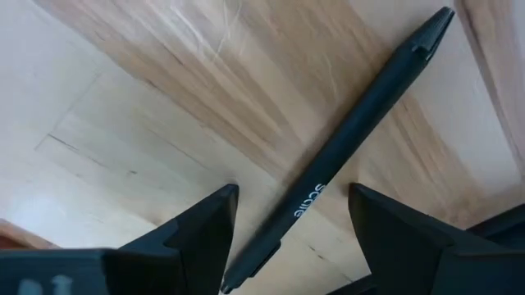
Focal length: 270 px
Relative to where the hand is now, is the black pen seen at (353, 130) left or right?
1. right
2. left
1
